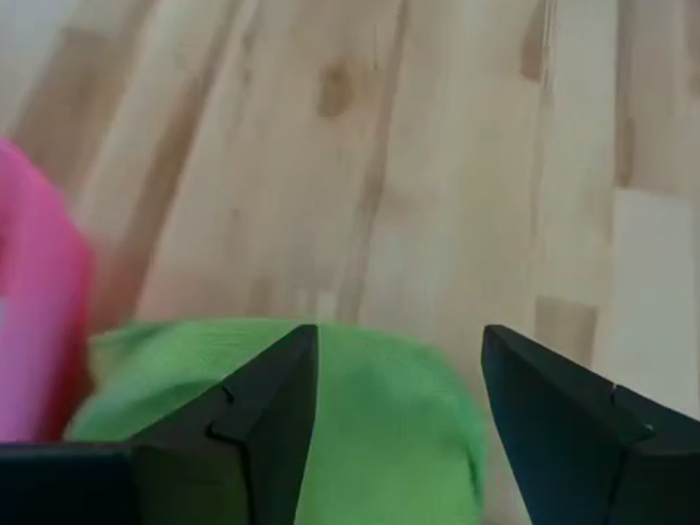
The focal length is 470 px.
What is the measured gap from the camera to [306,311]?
218 millimetres

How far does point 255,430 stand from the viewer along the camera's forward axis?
0.062 m

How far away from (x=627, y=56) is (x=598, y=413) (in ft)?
0.958

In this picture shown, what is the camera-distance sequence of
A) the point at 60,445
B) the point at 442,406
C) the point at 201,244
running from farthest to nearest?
the point at 201,244 → the point at 442,406 → the point at 60,445

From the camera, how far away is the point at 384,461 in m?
0.193

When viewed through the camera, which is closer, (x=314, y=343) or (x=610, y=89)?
(x=314, y=343)

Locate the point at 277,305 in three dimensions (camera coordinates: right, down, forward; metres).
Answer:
(-0.033, 0.020, 0.218)

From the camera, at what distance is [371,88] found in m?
0.259

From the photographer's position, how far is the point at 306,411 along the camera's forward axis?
0.090 meters

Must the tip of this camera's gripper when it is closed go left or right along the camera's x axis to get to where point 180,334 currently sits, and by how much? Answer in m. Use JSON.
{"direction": "left", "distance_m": 0.077}

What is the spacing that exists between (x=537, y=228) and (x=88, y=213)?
220 mm

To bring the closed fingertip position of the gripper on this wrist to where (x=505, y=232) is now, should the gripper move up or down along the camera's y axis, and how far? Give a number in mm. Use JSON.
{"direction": "up", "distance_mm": 35}

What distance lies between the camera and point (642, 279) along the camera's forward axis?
0.764ft

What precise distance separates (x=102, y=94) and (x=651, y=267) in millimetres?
296

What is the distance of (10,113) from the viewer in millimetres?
241

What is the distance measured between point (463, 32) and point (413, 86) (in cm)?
5.1

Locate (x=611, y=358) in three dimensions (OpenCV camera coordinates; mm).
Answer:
(125, 45, 219)

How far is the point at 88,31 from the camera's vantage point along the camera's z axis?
26.0cm

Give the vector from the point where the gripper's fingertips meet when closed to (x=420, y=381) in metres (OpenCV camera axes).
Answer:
(0.016, 0.030, 0.089)

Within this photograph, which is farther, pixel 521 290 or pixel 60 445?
pixel 521 290

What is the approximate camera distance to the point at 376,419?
0.196 meters

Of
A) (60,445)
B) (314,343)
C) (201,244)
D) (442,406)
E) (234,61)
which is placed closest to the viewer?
(60,445)

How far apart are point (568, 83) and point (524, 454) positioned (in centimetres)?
25.0

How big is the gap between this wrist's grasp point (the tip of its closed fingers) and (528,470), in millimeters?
36

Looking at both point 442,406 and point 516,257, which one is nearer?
point 442,406

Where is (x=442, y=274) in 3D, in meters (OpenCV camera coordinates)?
(0.045, 0.006, 0.227)

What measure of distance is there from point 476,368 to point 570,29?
216 millimetres
